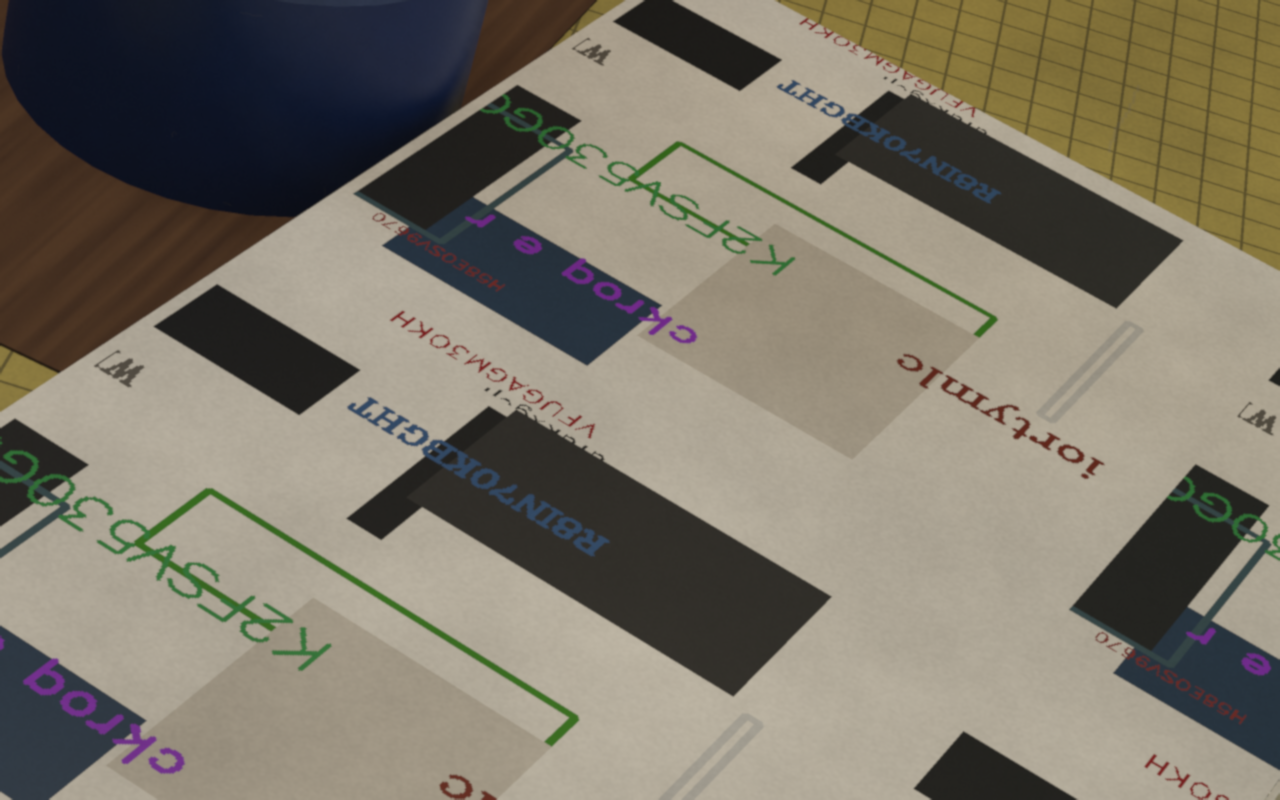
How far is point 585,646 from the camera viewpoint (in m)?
0.441

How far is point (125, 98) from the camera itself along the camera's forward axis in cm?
51.5

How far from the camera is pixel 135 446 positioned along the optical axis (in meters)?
0.451

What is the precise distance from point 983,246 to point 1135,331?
0.028 meters

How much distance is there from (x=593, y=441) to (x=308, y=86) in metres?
0.078

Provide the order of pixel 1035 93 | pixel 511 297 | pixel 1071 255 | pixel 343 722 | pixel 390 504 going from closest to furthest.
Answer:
1. pixel 343 722
2. pixel 390 504
3. pixel 511 297
4. pixel 1071 255
5. pixel 1035 93

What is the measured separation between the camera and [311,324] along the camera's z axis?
48.1cm

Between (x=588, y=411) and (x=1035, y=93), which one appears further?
(x=1035, y=93)

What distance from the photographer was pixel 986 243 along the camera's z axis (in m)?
0.541

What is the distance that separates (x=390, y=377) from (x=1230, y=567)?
12.6 cm

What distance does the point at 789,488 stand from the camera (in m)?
0.478

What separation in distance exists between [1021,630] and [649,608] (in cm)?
5.5

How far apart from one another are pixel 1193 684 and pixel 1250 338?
90 mm

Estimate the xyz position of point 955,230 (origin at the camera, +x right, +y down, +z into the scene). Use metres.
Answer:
(0.051, -0.028, 0.542)

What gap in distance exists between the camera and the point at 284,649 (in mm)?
427

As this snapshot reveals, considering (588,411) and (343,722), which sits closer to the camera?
(343,722)

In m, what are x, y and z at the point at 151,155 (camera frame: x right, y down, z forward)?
(-0.076, -0.038, 0.519)

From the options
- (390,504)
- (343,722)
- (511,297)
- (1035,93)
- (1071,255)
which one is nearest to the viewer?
(343,722)

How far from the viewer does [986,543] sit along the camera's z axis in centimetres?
48.0

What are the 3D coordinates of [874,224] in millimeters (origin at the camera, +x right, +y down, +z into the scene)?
(38, -28, 537)

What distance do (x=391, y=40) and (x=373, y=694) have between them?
0.421ft

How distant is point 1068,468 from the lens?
49.9cm

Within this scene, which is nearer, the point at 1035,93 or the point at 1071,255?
the point at 1071,255
